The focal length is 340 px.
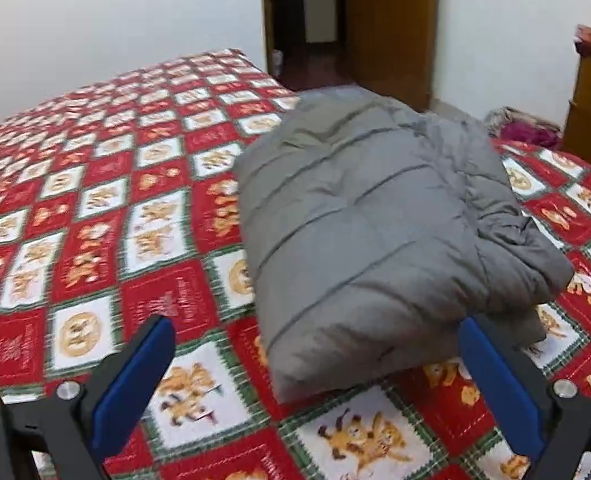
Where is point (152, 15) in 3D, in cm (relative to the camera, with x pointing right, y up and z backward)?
(-95.7, 143.3, -172.6)

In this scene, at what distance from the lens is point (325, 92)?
8.356 ft

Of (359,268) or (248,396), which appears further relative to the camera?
(248,396)

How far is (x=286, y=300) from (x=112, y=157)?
1.663 ft

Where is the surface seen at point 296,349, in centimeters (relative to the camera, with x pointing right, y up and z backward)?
(0.0, -6.8, -20.4)

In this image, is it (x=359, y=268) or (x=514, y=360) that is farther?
(x=359, y=268)

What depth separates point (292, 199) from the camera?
282mm

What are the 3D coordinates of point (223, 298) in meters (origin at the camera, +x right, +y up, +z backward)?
(-0.068, -0.055, -0.312)

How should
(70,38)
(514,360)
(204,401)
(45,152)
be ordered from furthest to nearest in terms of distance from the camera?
(70,38) → (45,152) → (204,401) → (514,360)

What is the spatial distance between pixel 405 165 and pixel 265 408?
219 millimetres

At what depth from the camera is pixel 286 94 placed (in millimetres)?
745

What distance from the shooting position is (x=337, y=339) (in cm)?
19.4

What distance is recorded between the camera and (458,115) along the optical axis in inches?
75.44

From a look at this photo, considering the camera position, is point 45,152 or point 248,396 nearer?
point 248,396

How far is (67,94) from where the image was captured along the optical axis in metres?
1.090

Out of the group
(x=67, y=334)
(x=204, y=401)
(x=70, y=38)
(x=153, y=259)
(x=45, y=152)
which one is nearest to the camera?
(x=204, y=401)

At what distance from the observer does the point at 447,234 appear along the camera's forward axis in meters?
0.200

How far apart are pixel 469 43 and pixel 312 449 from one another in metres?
2.172

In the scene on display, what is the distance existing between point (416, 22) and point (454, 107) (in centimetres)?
63.6

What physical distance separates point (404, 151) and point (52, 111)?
4.078 ft

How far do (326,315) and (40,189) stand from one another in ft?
1.912

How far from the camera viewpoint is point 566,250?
0.998 ft

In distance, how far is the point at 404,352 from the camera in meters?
0.224
